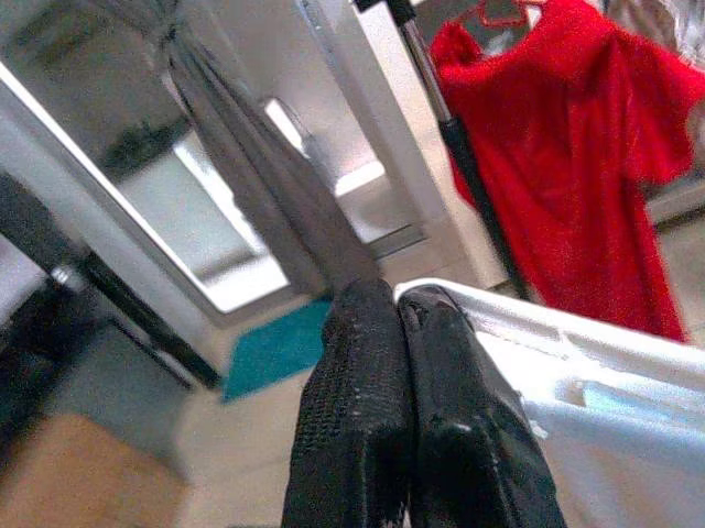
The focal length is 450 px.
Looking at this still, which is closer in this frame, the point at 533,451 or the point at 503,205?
the point at 533,451

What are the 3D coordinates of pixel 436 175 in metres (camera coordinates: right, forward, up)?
(0.184, 1.018, 0.205)

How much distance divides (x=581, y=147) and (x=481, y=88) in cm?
11.5

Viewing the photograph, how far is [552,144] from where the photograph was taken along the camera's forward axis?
1.544 feet

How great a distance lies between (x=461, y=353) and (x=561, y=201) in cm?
50.3

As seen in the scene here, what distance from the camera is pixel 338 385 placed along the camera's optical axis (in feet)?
0.205

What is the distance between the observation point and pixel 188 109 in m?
1.185

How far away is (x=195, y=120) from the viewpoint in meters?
1.199

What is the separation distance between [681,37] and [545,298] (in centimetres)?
34.3

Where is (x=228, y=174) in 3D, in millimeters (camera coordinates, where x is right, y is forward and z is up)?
(-364, 1267, 259)

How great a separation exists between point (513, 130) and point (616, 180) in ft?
0.376

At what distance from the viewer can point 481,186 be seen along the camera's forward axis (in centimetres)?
53.5

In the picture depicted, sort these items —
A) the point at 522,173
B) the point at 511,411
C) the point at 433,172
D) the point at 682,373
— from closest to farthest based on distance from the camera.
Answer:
the point at 511,411 → the point at 682,373 → the point at 522,173 → the point at 433,172

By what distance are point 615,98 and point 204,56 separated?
104.5cm

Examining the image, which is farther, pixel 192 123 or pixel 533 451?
pixel 192 123

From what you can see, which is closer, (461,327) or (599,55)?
(461,327)

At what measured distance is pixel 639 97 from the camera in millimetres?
365

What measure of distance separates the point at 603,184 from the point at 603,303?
180 millimetres

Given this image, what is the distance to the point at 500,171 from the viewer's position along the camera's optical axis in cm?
52.3

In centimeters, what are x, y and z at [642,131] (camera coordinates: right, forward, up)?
(24.6, 37.9, 11.5)

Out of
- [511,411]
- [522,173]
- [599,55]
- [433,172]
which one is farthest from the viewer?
[433,172]

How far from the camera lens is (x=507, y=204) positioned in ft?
1.800

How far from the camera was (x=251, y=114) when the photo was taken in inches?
47.09
